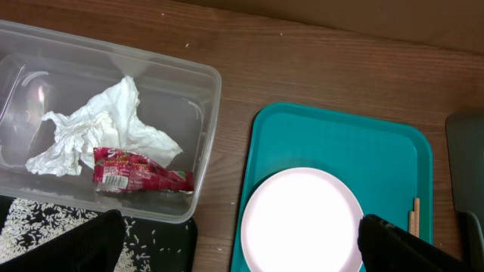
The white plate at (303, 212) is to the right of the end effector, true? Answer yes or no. yes
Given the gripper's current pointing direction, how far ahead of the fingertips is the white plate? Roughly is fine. 0.21 m
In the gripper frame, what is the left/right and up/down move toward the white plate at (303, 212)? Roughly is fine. right: 0.09 m; down: 0.20 m
